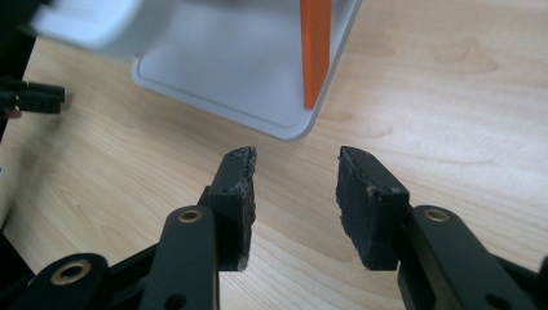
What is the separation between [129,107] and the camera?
1.139 feet

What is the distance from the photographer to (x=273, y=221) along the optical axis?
0.25 m

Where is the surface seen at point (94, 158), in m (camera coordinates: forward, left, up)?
(0.368, 0.235, -0.005)

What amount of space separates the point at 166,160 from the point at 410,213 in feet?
0.93

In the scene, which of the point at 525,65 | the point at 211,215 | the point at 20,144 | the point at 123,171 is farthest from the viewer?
the point at 20,144

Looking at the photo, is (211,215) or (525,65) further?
(525,65)

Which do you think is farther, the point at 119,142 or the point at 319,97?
the point at 119,142

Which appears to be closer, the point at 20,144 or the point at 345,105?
the point at 345,105

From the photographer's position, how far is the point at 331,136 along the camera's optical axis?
23.1 cm

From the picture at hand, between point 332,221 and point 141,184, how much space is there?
8.82 inches

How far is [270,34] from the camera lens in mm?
257

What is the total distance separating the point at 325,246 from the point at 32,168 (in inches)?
18.57

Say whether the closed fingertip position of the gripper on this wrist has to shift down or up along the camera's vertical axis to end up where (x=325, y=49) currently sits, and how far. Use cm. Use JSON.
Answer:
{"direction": "up", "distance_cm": 8.4}

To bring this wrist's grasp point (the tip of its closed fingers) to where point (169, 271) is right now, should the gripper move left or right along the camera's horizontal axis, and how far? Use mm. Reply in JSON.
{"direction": "left", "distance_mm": 28}

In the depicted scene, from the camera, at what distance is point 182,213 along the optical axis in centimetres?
7.0

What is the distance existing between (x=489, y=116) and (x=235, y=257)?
194 mm

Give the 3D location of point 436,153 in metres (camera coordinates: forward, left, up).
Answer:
(0.196, -0.114, 0.001)

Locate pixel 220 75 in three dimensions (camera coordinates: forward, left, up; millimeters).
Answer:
(278, 53, 78)

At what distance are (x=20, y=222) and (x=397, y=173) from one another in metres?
0.55

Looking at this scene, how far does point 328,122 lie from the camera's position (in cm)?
23.3

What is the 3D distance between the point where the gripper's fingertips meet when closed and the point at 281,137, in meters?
0.13

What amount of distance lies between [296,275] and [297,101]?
145 mm

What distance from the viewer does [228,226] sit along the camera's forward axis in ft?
0.25

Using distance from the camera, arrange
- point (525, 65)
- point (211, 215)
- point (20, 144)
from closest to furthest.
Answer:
point (211, 215), point (525, 65), point (20, 144)

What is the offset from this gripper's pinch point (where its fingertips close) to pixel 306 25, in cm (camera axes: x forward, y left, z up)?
(5.6, -1.1, 8.5)

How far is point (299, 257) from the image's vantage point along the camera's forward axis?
0.23 m

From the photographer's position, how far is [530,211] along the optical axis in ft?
0.56
